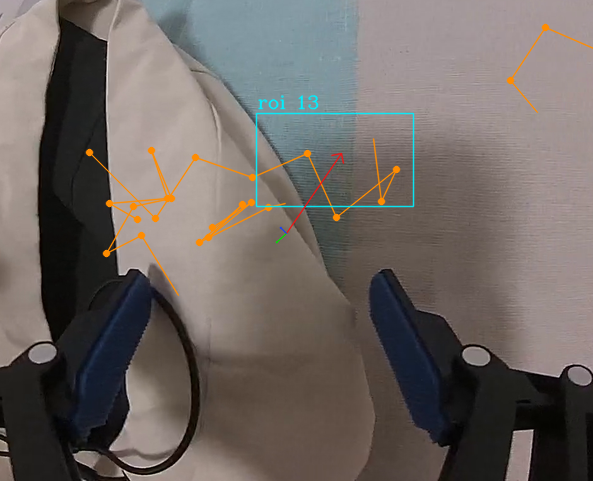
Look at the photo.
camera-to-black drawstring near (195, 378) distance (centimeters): 11.6
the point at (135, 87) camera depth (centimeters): 12.7
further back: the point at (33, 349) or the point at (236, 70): point at (236, 70)
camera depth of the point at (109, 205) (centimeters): 14.2
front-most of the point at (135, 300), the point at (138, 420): point at (135, 300)
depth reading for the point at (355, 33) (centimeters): 16.8
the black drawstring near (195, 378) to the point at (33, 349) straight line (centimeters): 5.6
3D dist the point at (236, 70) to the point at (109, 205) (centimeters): 9.3
